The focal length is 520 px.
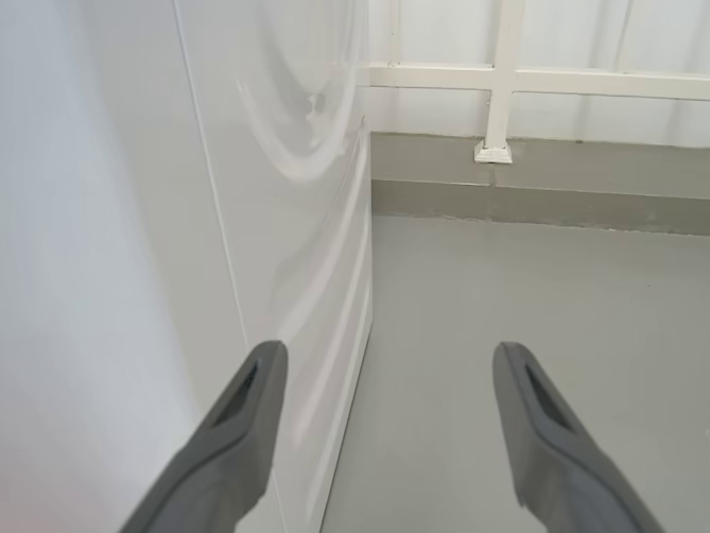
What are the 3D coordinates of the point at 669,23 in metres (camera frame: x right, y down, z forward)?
(0.625, -0.484, 1.057)

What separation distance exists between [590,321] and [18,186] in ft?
2.561

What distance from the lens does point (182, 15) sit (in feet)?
0.609

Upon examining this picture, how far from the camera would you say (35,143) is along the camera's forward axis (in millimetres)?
160

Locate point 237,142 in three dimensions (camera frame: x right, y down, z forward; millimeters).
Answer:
(-53, -54, 240)

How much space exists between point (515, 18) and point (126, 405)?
39.95 inches

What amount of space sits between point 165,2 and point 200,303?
4.16 inches

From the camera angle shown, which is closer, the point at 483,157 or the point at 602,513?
the point at 602,513

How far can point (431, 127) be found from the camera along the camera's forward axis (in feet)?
4.112

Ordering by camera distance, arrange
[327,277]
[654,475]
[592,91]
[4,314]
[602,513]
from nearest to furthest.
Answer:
[602,513] < [4,314] < [327,277] < [654,475] < [592,91]

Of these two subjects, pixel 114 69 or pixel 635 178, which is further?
pixel 635 178

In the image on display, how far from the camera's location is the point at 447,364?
70.9cm

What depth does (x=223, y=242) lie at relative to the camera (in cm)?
23.1

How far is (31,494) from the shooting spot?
0.282 m

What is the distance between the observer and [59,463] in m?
0.258

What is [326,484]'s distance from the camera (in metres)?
0.503

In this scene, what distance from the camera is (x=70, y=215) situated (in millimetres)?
172

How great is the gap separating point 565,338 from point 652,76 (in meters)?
0.594

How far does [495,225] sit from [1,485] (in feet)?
2.998

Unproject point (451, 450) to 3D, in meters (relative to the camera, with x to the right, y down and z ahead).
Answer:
(0.110, 0.213, 0.585)

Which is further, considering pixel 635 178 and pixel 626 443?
pixel 635 178

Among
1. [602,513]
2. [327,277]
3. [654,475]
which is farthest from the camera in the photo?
[654,475]

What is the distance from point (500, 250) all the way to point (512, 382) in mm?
900
